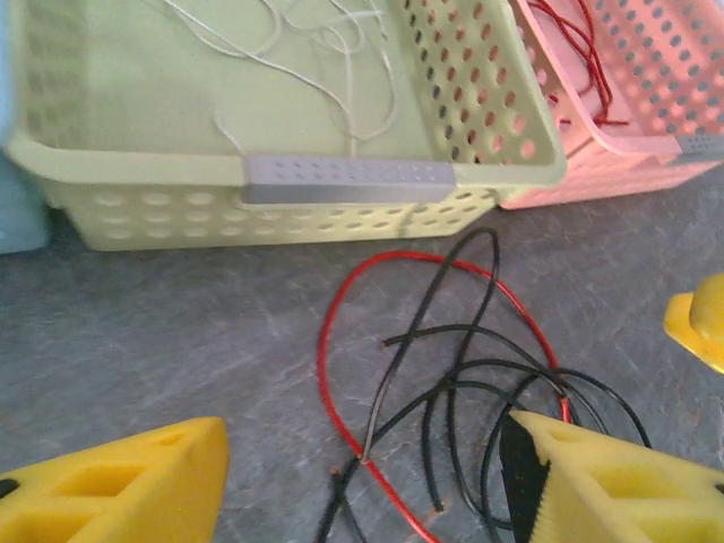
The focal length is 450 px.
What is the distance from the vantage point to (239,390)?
0.633 feet

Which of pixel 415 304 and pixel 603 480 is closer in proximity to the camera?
pixel 603 480

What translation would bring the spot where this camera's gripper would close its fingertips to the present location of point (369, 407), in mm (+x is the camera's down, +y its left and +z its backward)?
(29, -5, -117)

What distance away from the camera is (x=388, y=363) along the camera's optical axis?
0.730 feet

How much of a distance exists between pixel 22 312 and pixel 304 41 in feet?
0.710

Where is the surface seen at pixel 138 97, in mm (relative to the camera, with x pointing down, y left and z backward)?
(-89, 110, -224)

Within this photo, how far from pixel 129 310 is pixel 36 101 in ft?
0.283

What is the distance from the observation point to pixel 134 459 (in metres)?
0.072

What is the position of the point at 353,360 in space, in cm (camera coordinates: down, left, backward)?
(4.3, 0.1, -21.6)

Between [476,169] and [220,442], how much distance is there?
0.137m

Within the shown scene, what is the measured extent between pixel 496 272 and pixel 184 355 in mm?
175

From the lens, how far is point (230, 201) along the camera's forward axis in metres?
0.166

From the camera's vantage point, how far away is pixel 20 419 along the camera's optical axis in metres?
0.163

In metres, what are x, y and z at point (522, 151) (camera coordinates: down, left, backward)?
(-0.059, -0.081, -0.216)

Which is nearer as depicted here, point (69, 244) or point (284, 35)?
point (69, 244)

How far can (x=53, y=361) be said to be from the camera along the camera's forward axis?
17.3 cm

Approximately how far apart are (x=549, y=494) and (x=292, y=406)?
0.470 ft

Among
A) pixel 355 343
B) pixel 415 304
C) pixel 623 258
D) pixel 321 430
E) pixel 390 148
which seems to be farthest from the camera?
pixel 623 258

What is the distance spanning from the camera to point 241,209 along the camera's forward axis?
0.175 m

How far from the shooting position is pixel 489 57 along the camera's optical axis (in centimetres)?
23.5

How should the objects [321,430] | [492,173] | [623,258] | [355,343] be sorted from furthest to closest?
1. [623,258]
2. [355,343]
3. [321,430]
4. [492,173]

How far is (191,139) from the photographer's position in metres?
0.225

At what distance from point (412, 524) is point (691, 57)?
15.53 inches

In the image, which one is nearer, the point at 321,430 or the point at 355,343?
the point at 321,430

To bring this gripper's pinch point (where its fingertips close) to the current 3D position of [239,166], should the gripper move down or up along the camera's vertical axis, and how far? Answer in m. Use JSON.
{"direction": "up", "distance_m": 0.068}

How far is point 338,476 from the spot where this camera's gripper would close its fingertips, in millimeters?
113

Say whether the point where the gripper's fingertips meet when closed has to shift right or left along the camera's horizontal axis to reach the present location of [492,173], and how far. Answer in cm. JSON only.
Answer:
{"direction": "right", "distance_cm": 5.3}
